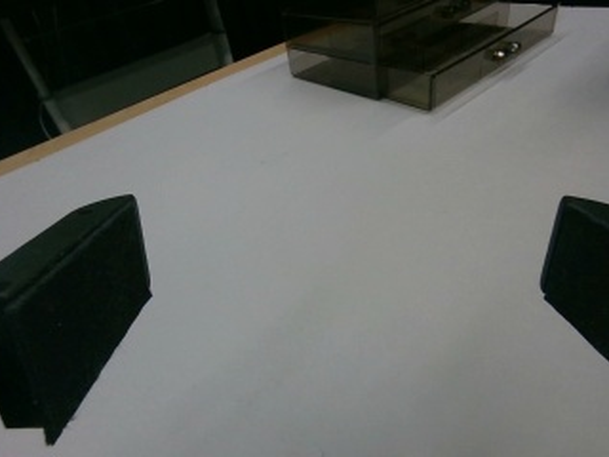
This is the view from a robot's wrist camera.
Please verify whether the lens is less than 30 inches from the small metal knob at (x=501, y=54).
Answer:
Yes.
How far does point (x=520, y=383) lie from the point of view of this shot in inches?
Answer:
6.5
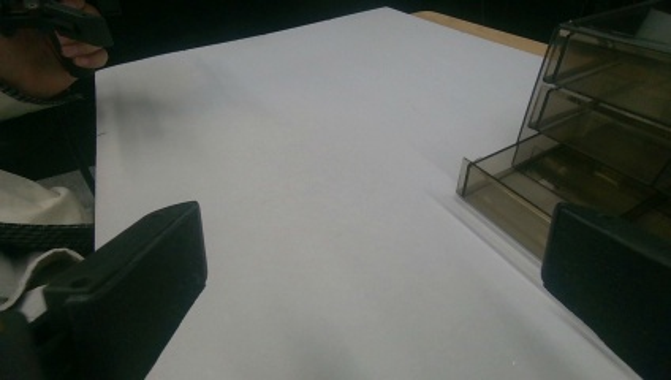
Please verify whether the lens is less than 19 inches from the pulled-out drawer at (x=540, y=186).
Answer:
Yes.
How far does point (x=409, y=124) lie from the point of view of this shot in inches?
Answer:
12.7
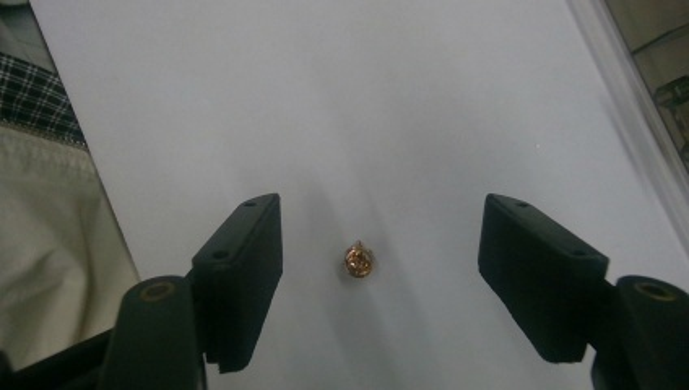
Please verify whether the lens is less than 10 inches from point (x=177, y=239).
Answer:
Yes.
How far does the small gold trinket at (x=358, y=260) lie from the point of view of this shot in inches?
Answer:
5.5
